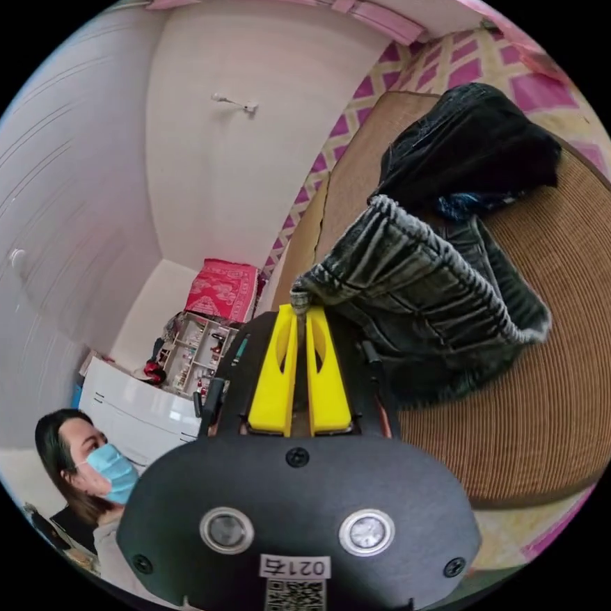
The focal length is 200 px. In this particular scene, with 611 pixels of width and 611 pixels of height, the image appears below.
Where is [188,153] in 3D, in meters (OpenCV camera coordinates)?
(-1.478, -1.933, 1.849)

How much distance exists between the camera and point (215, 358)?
3538 mm

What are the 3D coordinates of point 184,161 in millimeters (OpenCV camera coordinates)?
(-1590, -1898, 1951)

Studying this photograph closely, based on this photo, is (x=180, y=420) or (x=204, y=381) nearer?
(x=180, y=420)

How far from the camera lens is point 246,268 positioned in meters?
3.76

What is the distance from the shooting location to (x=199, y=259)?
3.77 m

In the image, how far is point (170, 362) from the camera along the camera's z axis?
3186 millimetres

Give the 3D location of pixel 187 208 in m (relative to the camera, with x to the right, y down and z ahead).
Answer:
(-1.874, -1.555, 2.659)

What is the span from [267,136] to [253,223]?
1.36m

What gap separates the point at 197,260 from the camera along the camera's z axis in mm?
3819

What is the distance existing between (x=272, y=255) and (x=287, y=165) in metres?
1.62

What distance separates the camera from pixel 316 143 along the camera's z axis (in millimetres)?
1724

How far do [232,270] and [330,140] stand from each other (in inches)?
111.90

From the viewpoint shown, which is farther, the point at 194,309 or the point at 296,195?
the point at 194,309

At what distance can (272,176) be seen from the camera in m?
2.15

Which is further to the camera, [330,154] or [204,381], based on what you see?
[204,381]

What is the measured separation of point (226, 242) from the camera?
3.29 meters

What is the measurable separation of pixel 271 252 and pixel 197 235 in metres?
1.40

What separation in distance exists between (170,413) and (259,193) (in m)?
3.44

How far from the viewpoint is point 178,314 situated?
11.412 feet

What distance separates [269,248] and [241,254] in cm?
60.1
